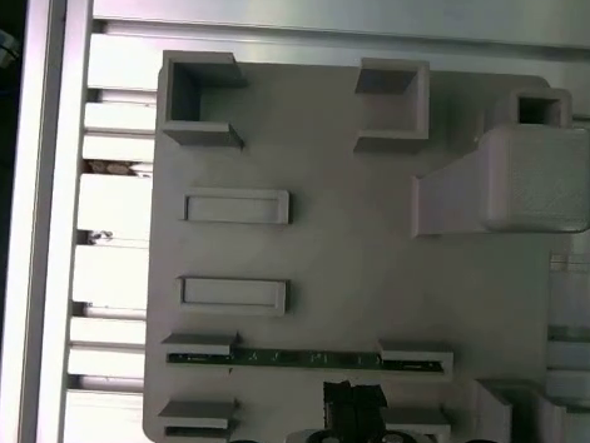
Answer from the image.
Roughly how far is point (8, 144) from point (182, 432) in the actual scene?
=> Looks like 110.3 centimetres.
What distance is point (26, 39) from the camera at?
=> Point (26, 39) sits about 28.4 centimetres away.
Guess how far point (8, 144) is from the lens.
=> Point (8, 144) sits about 113.9 centimetres away.
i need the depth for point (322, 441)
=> Roughly 11.4 centimetres.
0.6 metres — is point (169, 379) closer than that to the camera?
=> Yes.
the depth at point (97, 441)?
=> 27.8 centimetres or so.
